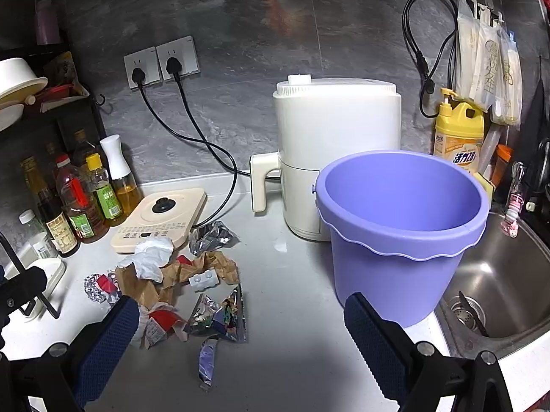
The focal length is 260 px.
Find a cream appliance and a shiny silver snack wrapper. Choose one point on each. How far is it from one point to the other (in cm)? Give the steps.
Cream appliance: pixel (328, 119), depth ≈ 30.9 cm
Shiny silver snack wrapper: pixel (213, 235), depth ≈ 43.9 cm
Difference across the image ≈ 22.6 cm
Depth difference = 43.9 - 30.9 = 13.0 cm
Straight-line distance = √(difference across the image² + depth difference²) = √(22.6² + 13.0²) = 26.1 cm
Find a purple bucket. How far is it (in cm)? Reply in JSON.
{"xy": [404, 214], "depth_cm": 32.1}
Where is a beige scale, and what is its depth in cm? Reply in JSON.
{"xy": [168, 214], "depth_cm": 54.4}
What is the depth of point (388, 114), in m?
0.30
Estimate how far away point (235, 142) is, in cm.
58.0
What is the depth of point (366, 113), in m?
0.29
